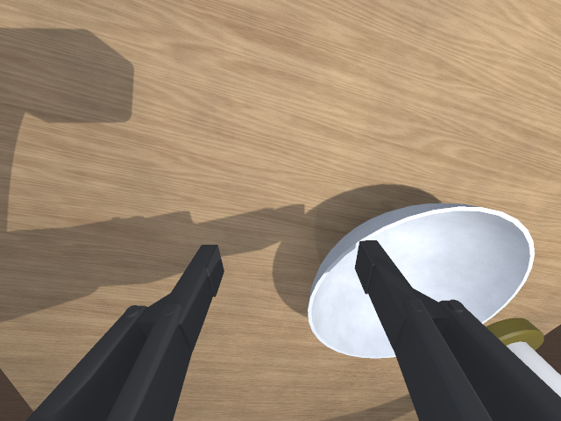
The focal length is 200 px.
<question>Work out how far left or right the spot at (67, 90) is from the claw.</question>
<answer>5.5 inches to the left.</answer>
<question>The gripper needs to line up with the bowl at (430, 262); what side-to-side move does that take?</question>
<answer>6.0 inches to the right.</answer>
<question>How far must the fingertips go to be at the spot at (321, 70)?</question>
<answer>Roughly 4.7 inches.</answer>
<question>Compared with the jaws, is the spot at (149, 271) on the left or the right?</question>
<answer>Left.</answer>
